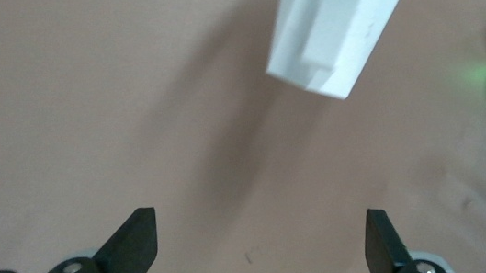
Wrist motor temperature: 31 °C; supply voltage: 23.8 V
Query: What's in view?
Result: A white angular object, two dark gripper fingers and a faint green glow are in view over a plain brownish surface.
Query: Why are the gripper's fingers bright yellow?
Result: They aren't yellow; the gripper's fingers are black.
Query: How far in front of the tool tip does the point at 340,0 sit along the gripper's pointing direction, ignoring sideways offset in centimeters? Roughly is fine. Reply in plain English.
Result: It's 9 cm.
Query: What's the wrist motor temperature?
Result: The wrist motor temperature is 31 °C.
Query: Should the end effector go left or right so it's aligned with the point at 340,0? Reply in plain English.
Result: Right, no doubt.
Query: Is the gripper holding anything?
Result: No, it's empty.
